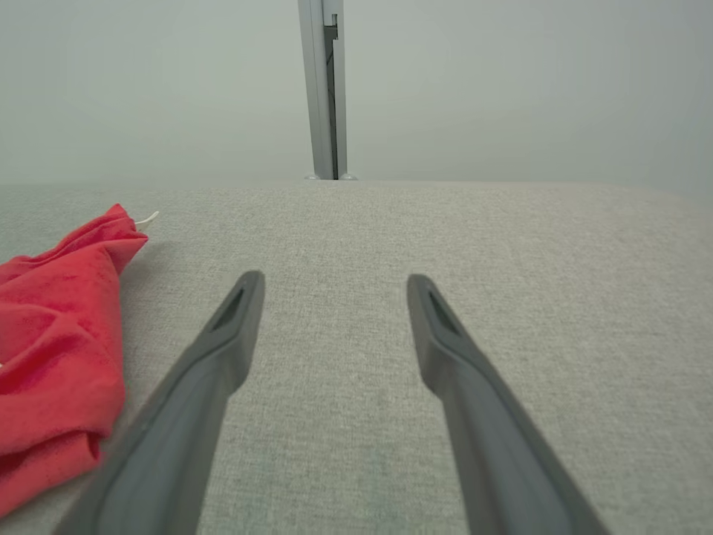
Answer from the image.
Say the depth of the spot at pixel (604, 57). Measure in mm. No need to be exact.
Roughly 533 mm.
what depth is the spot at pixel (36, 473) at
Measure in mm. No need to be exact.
Estimated at 128 mm.
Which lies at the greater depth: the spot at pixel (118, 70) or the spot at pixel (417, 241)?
The spot at pixel (118, 70), it's more distant.
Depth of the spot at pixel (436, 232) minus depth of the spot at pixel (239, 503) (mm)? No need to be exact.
It's 151 mm farther away.
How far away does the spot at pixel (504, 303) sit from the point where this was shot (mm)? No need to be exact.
It's about 226 mm away.
